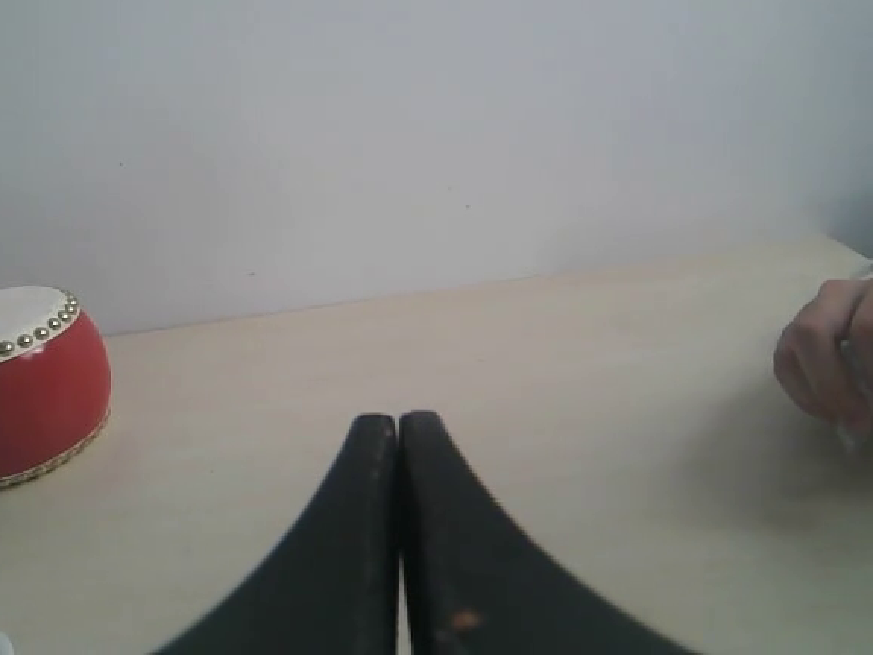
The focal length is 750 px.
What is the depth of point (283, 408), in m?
0.560
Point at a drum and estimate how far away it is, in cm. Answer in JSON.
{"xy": [3, 367], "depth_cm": 48.4}
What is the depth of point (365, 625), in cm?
6.5
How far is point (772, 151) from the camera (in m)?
0.675
